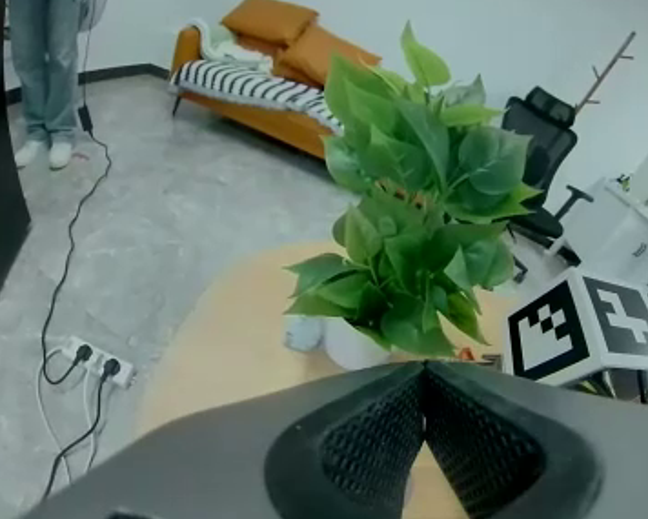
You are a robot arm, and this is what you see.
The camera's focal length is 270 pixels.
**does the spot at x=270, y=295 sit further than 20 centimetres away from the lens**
yes

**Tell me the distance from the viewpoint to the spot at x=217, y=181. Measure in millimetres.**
1339 millimetres

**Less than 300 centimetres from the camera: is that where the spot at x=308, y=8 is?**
yes

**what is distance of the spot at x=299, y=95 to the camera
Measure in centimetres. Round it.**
141 centimetres

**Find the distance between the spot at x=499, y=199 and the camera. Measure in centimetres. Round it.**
19 centimetres

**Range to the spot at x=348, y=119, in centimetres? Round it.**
19 centimetres

